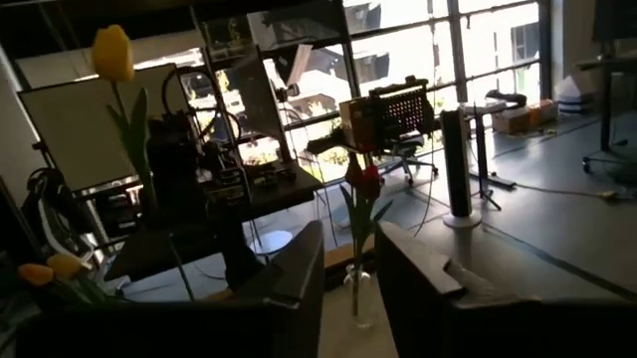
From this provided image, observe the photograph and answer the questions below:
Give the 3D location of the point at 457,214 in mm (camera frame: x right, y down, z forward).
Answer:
(1111, 295, 2693)

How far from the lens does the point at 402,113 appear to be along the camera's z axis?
97.71 inches

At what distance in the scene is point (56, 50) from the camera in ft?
9.699

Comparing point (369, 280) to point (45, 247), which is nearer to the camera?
point (369, 280)

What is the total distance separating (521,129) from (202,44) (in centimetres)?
423.3

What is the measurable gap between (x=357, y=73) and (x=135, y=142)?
3.809m

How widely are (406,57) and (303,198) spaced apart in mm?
3464

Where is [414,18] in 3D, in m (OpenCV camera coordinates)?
(1.128, -2.015, 4.023)

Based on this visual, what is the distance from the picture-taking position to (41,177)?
214.8 centimetres

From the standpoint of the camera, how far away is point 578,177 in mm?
2906

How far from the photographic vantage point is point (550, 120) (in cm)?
460.3

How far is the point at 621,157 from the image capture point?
282.5 cm

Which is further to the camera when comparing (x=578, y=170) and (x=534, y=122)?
(x=534, y=122)

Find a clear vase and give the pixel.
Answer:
(363, 299)

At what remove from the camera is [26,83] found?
2.906m

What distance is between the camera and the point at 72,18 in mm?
2951

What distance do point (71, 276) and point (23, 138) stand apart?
119.21 inches

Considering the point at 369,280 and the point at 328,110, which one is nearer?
the point at 369,280
